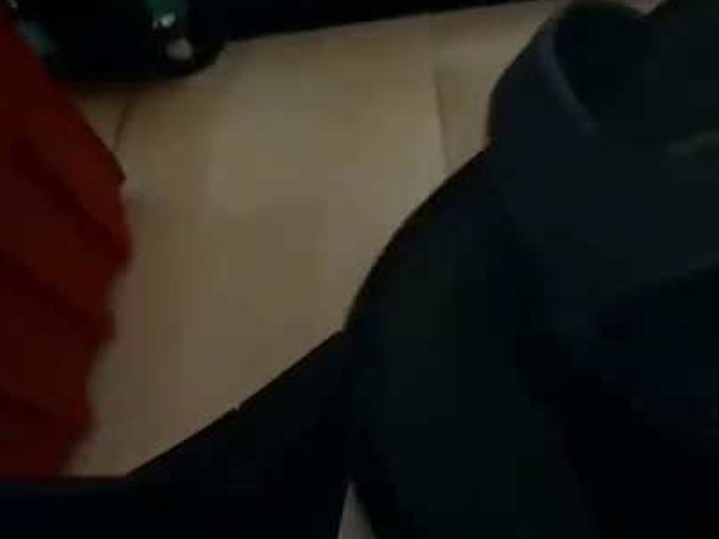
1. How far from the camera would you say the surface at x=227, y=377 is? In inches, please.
Looks like 6.9 in.
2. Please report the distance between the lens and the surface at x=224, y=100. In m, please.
Roughly 0.241 m from the viewpoint.
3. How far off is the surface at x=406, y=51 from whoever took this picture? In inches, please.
Roughly 9.5 in.
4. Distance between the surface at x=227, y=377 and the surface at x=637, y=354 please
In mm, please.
About 116 mm apart.
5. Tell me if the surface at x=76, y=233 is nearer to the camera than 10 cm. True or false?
False.
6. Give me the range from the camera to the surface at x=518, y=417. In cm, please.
About 15.0 cm.
